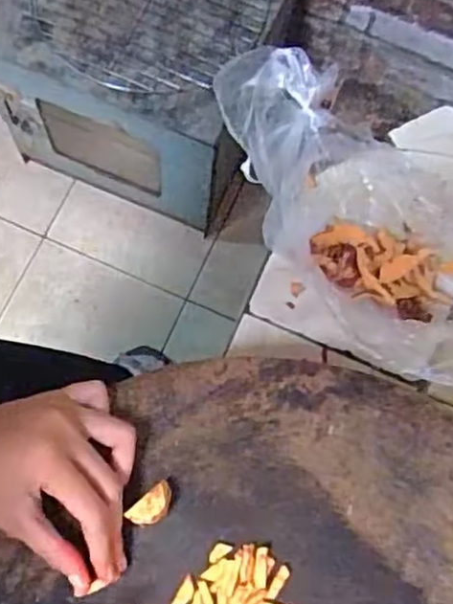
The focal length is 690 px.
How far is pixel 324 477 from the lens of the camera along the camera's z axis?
1.308ft

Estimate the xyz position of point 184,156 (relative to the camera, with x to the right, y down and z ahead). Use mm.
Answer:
(-67, -223, 1061)

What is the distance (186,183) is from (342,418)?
2.643ft

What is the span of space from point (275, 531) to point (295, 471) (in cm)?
3.5

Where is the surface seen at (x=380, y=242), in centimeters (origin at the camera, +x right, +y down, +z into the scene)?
(10.7, -4.1, 48.8)

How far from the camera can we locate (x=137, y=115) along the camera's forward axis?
1010 millimetres

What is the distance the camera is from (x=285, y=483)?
395 millimetres

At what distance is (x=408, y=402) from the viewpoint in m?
0.41

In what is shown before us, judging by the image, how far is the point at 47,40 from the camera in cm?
100.7

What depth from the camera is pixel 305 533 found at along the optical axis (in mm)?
389

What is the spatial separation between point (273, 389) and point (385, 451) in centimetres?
7.4

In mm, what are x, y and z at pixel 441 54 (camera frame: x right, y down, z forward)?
(373, -432, 1223)

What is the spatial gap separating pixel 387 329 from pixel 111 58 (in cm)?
74.3

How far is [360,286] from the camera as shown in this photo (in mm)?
464

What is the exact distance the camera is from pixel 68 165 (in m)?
1.27

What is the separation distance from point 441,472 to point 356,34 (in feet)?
3.38

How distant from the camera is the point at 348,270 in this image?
46.8cm
